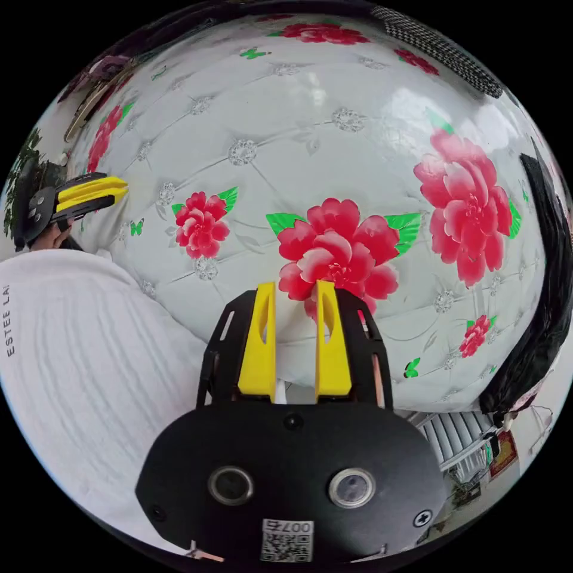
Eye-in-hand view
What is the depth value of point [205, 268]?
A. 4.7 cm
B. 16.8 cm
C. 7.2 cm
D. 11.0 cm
B
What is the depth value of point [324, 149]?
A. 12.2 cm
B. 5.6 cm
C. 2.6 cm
A
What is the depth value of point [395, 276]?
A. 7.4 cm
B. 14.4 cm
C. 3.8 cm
B
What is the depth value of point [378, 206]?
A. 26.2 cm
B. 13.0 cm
B
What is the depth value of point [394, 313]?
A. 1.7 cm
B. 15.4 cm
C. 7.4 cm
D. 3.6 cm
B
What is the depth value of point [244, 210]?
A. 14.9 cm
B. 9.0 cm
A
